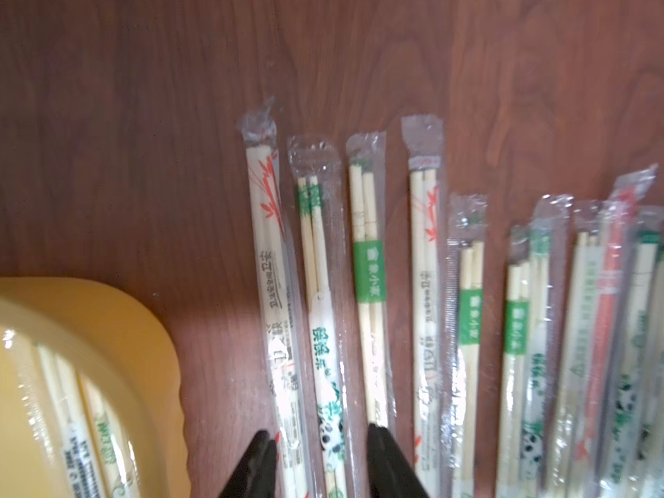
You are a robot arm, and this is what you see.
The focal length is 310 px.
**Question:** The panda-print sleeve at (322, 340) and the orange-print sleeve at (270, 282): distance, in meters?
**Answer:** 0.037 m

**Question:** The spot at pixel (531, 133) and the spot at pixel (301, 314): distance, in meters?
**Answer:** 0.139 m

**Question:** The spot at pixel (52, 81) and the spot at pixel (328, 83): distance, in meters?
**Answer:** 0.107 m

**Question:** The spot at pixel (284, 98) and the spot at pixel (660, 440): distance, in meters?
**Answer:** 0.282 m

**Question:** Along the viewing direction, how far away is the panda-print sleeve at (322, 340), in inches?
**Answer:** 5.9 in

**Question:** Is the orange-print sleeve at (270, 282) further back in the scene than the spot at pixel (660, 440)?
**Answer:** Nope

